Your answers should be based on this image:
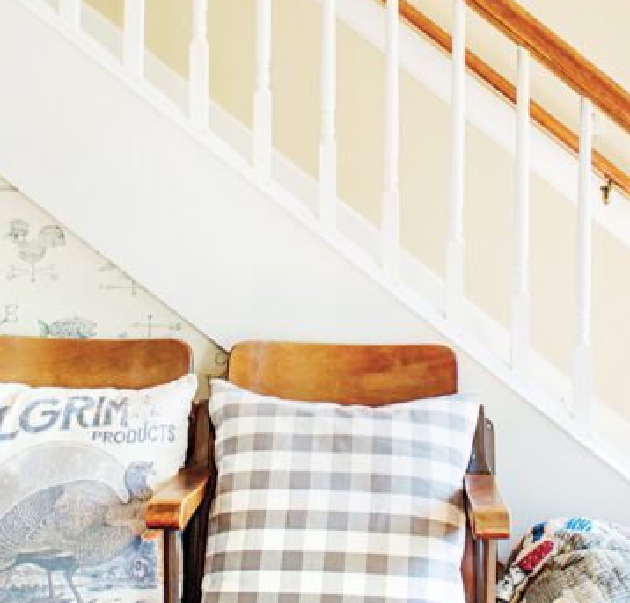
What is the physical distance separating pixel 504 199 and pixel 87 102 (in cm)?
180

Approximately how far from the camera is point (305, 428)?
2.52 meters

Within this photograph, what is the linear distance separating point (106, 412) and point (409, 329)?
0.65 m

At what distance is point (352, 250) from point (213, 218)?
288 mm

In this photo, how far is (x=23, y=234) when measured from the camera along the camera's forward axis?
2.83 meters

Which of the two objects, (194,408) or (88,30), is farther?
(88,30)

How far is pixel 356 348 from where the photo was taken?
275cm

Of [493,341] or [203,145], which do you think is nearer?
[203,145]

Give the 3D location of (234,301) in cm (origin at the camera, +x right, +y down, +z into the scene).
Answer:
(-16, 0, 280)

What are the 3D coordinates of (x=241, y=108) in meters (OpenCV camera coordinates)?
(-0.22, -0.57, 4.11)

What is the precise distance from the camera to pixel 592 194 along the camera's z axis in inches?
165

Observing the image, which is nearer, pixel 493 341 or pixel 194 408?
pixel 194 408

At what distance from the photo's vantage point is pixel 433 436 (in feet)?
8.22

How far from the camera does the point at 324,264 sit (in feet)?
9.14

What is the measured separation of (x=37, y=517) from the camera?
8.04 feet

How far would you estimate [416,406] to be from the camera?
256 centimetres

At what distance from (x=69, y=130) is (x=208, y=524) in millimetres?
843

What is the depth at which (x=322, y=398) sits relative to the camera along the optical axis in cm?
272

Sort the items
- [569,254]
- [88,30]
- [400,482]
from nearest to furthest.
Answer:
[400,482]
[88,30]
[569,254]

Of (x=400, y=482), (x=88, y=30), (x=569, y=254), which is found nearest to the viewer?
(x=400, y=482)

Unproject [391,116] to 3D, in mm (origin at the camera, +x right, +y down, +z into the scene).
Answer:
(152, -366, 2767)

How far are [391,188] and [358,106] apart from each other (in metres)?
1.50

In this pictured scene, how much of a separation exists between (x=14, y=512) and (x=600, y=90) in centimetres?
137
